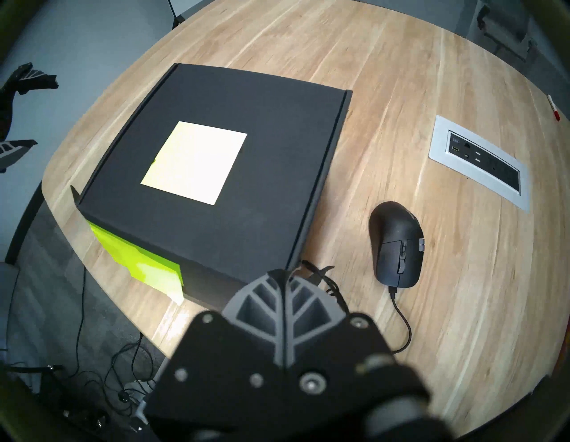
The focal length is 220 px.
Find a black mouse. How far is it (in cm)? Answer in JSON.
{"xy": [395, 243], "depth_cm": 27.2}
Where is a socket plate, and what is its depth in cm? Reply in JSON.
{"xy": [479, 166], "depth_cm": 34.8}
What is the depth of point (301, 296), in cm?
9.5
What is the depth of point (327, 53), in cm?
46.7
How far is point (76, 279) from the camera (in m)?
1.066
